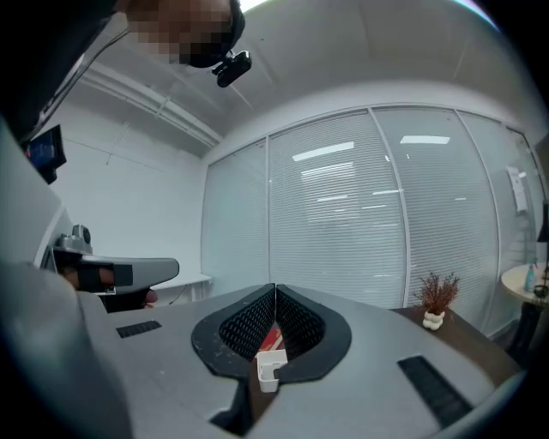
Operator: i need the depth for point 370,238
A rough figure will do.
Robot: 0.8 m.
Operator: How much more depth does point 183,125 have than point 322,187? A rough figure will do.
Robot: 0.3 m.
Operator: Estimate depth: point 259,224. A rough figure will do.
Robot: 1.2 m.
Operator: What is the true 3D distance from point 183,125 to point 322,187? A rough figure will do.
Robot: 1.9 m.
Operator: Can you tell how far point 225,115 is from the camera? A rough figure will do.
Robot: 1.8 m.
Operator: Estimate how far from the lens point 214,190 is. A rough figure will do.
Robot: 1.6 m.
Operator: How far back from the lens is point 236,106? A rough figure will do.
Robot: 1.7 m.
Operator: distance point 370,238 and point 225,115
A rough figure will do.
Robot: 2.6 m.
